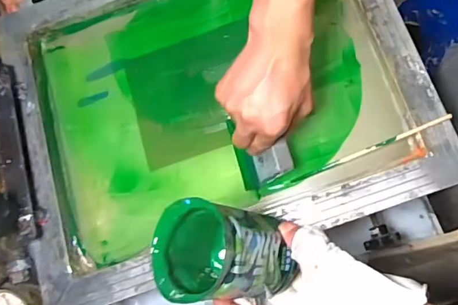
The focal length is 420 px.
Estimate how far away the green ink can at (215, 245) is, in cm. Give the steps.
Opposite edges: (151, 265), (298, 266)
Real size ≈ 12.2 cm
Size in the image = √((298 − 151)² + (266 − 265)²) = 147 px
Depth = focal length × real size / size in the image = 420 × 12.2 / 147 = 34.9 cm
